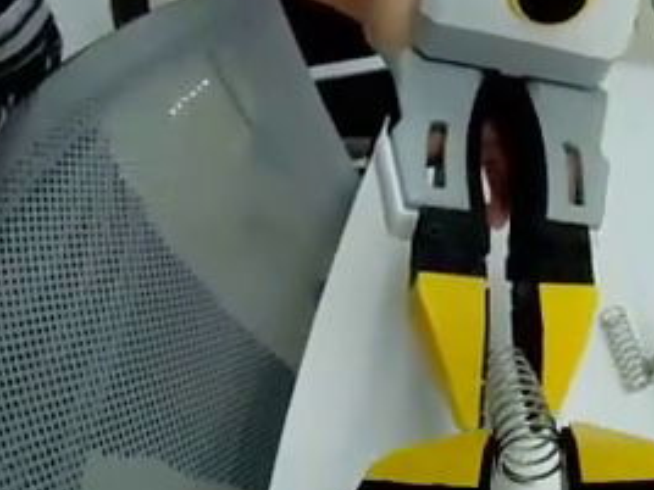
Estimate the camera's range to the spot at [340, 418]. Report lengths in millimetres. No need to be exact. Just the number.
255
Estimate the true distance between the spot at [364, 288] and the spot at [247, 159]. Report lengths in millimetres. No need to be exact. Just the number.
105
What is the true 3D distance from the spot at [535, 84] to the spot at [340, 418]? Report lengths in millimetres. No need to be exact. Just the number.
183
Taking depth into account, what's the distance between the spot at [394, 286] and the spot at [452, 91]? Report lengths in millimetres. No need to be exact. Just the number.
156
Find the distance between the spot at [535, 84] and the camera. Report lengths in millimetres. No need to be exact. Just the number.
179
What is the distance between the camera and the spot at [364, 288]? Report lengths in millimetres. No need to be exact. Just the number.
315
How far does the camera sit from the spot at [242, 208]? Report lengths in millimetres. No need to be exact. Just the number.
305
